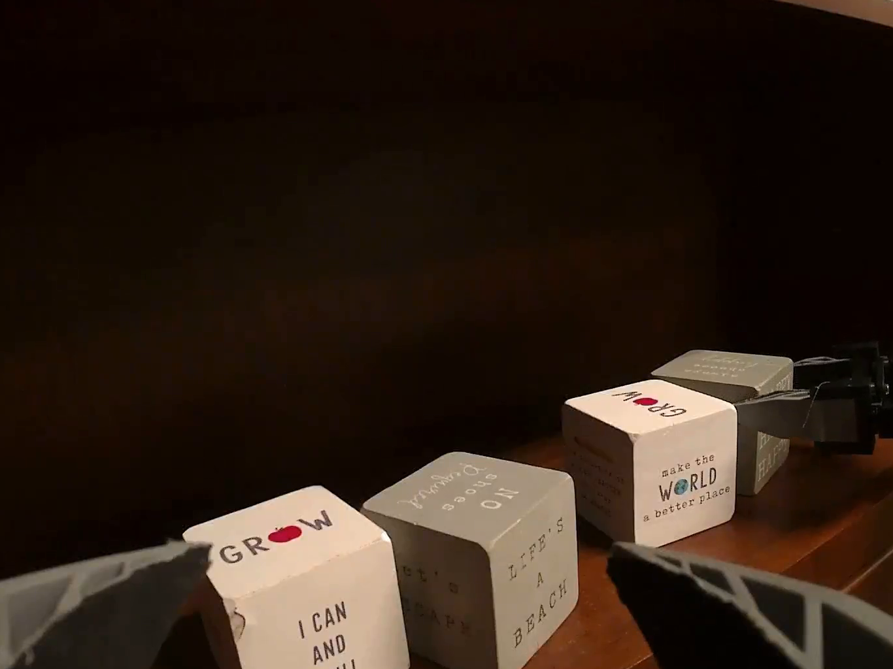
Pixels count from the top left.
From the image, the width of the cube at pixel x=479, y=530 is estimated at 9.0 centimeters.
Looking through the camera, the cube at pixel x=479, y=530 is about 26.8 centimeters away.
